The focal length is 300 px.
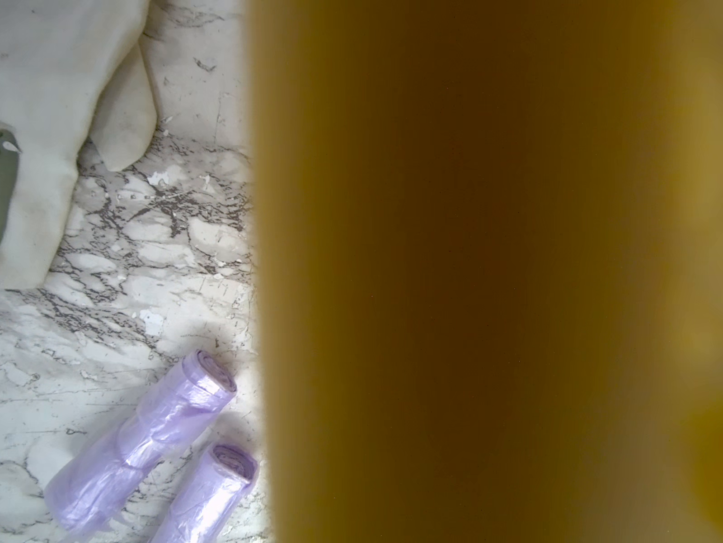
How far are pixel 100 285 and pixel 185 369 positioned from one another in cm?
7.9

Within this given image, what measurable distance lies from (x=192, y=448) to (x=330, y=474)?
0.468 ft

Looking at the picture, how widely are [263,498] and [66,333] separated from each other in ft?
0.56

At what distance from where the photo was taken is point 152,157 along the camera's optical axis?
203 mm

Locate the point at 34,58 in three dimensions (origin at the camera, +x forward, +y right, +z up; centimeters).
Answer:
(17.6, -18.3, 11.2)

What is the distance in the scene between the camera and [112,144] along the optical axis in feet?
0.63

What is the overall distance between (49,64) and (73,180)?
0.191 feet

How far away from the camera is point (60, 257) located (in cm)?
19.4

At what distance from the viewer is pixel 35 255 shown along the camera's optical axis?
7.33 inches

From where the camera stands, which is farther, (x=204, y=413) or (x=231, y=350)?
(x=231, y=350)

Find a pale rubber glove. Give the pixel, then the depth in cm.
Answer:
(21, 118), 17.6 cm

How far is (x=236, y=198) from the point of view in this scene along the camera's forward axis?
21.6 cm

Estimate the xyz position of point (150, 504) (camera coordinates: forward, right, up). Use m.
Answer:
(0.212, -0.147, -0.153)

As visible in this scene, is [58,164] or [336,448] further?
[58,164]

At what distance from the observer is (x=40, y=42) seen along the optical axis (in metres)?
0.18

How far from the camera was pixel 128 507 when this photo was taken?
8.22 inches

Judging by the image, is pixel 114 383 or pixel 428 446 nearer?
pixel 428 446

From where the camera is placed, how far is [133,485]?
18.2 centimetres
